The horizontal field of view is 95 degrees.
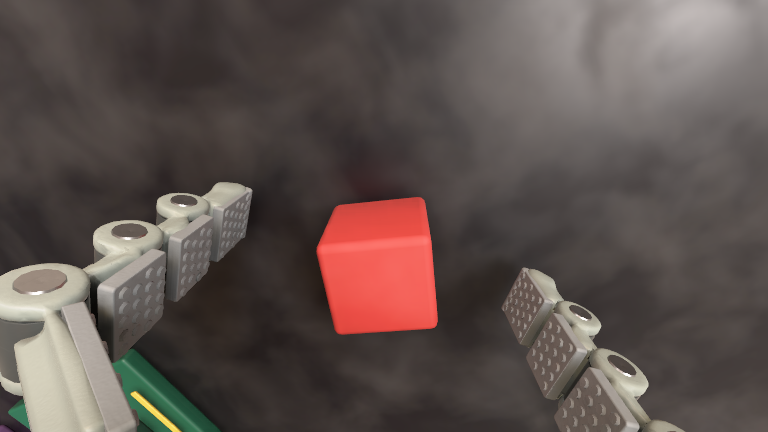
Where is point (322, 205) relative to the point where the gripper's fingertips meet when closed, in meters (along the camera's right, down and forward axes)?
(-0.027, -0.020, 0.007)

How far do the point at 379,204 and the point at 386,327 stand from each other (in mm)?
49

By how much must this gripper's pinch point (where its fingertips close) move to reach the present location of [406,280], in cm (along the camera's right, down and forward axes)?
(0.8, 0.8, -2.7)

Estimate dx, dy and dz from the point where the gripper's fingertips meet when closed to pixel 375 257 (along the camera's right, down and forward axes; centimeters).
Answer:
(-0.3, -0.1, -3.0)

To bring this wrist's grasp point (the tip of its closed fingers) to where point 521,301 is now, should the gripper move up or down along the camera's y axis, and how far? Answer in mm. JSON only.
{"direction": "down", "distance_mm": 20}

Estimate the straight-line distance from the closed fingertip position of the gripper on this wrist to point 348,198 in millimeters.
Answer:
28

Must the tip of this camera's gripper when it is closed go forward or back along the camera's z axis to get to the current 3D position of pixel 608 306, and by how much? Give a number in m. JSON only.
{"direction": "forward", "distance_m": 0.022}

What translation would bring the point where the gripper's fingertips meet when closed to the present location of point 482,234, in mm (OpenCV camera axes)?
(44, -7, 9)

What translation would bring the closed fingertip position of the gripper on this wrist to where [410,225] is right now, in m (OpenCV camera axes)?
(0.009, -0.012, -0.024)

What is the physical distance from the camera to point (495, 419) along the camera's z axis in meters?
0.208

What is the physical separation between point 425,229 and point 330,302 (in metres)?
0.044

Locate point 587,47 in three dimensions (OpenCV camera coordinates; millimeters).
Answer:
(73, -60, 125)

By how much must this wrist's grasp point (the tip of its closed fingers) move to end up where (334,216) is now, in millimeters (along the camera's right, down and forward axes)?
(-20, -15, -8)

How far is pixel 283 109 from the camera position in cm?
13.9

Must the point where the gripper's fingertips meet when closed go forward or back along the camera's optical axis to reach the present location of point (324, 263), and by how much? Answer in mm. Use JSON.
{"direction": "back", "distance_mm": 28}

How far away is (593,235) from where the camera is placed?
155 mm

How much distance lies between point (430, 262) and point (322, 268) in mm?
38

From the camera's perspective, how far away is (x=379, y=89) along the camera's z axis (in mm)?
134

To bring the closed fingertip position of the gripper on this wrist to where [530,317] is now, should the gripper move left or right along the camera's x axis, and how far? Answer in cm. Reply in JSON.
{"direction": "right", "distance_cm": 5.6}

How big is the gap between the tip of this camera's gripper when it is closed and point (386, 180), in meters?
0.030
